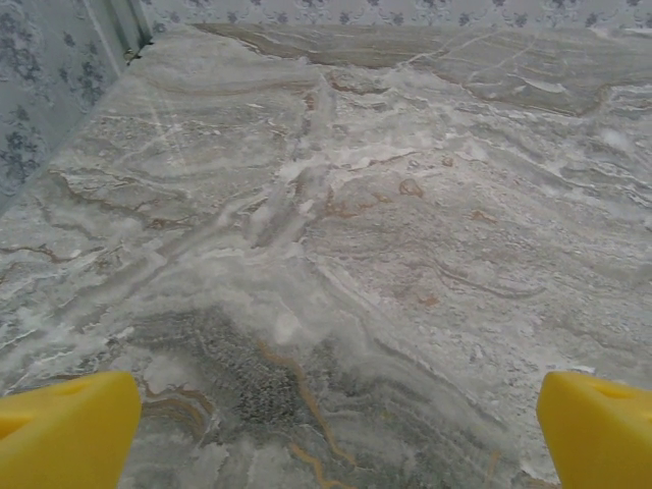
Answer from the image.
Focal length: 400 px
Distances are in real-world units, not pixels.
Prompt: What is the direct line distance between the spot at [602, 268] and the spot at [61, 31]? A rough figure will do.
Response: 0.45 meters.

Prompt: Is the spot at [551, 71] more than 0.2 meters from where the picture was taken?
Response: Yes.

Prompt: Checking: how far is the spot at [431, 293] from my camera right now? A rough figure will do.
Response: 0.19 meters.

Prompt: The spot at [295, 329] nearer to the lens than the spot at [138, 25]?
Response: Yes.

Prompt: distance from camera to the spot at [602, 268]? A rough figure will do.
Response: 0.19 meters.

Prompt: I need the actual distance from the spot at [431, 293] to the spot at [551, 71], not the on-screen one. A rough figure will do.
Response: 0.24 meters.

